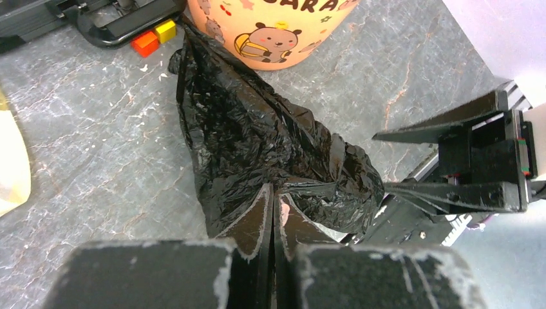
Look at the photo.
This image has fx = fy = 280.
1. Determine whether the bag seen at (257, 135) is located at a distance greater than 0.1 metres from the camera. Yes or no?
yes
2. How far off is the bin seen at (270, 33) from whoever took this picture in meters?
approx. 0.306 metres
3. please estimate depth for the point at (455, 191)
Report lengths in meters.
approx. 0.248 metres
